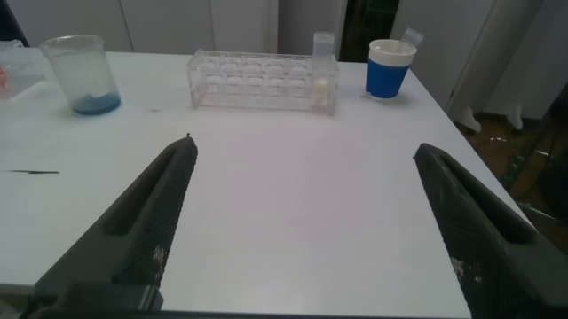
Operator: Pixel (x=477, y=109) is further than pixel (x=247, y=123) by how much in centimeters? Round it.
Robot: 134 cm.
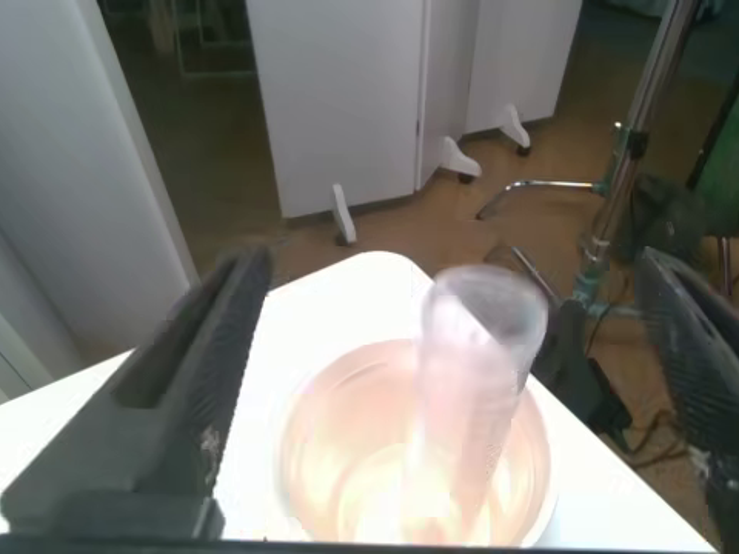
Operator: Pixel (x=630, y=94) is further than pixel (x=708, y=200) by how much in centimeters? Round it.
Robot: 66 cm.
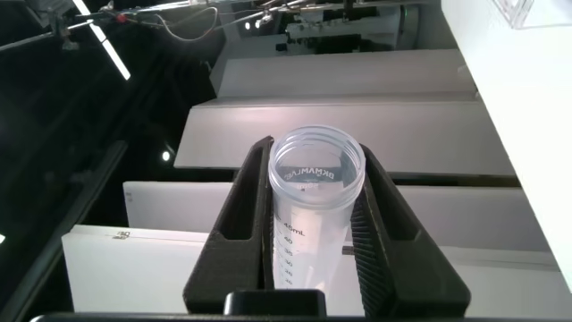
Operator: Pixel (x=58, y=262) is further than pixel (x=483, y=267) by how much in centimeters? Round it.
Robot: 130 cm.
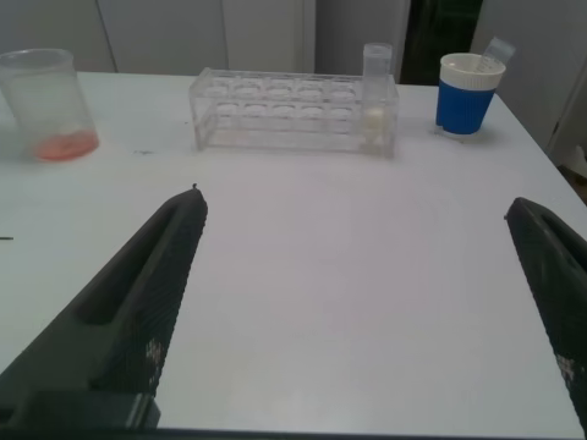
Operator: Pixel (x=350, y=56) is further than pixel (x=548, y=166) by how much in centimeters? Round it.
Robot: 84 cm.
